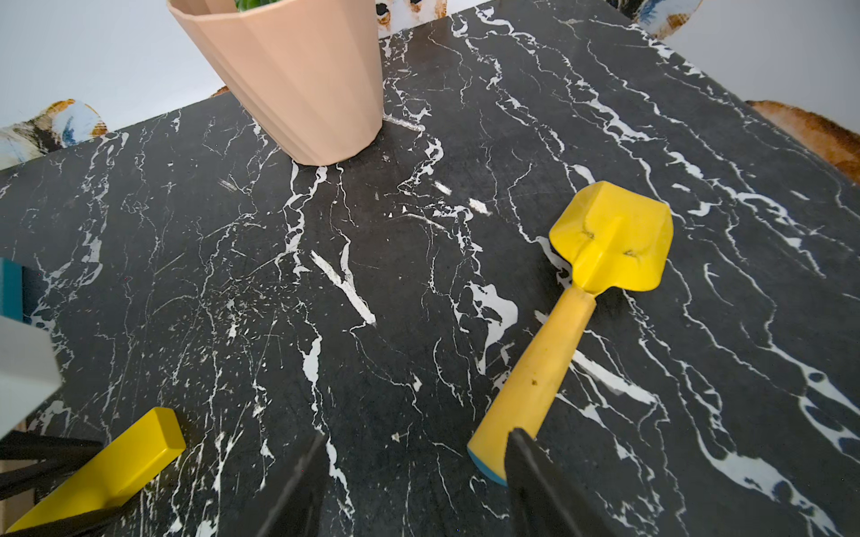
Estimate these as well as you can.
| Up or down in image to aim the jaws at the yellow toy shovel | up |
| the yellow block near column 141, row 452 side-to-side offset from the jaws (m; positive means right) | -0.160 |
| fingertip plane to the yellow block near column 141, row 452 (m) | 0.048 |
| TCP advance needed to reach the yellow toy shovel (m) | 0.110 |
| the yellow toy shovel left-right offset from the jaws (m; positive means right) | +0.115 |
